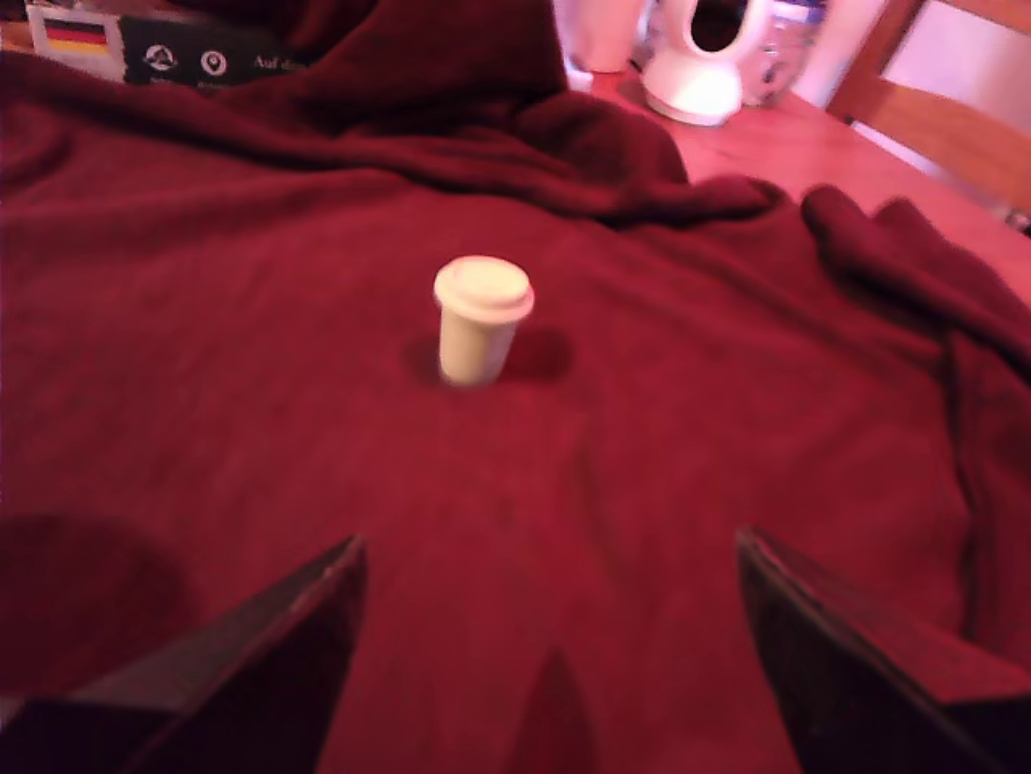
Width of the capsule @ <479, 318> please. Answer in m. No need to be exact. I'd estimate 0.03 m.
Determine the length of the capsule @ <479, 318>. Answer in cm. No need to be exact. Best guess, 5 cm.
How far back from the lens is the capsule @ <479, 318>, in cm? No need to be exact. Depth: 25 cm.
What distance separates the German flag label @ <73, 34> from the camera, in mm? Somewhere near 362 mm.
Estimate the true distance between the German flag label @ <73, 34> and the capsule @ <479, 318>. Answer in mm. Roughly 283 mm.
